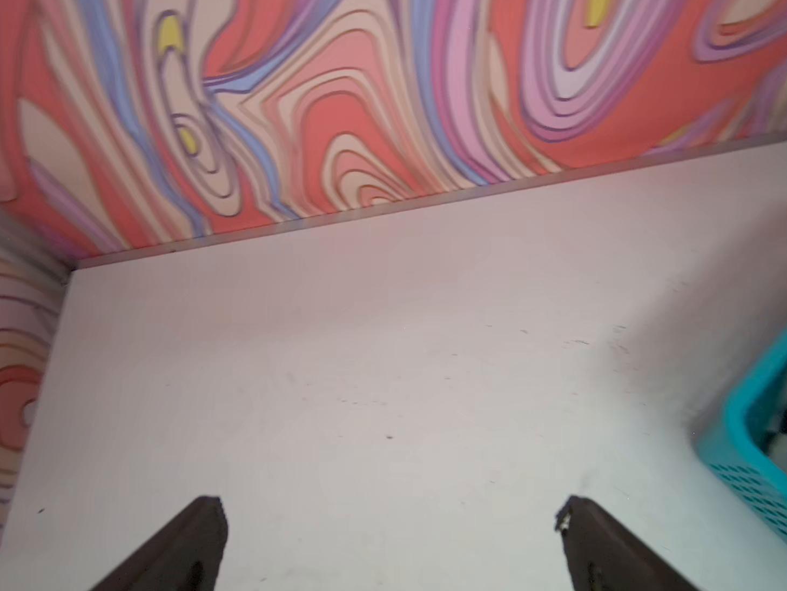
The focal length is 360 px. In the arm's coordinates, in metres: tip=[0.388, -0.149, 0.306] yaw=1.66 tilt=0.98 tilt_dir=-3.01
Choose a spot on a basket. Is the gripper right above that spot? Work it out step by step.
Basket: pixel (768, 482)
Spot straight below the gripper: (404, 528)
Error right in the picture ≈ 0.270 m
Error up in the picture ≈ 0.027 m
Picture right, in the arm's axes = (cos(yaw), sin(yaw)) = (cos(1.66), sin(1.66)) = (-0.089, 0.996)
Picture up, in the arm's axes = (-sin(yaw), cos(yaw)) = (-0.996, -0.089)
Move = error right × picture right + error up × picture up = 0.270 × (-0.089, 0.996) + 0.027 × (-0.996, -0.089) = (-0.051, 0.267) m
Goal = tip + move = (0.388, -0.149) + (-0.051, 0.267) = (0.337, 0.118) m
Distance to move = √((-0.051)² + 0.267²) = 0.272 m
Lined up (within 0.02 m)? 0.272 ≥ 0.02, so no
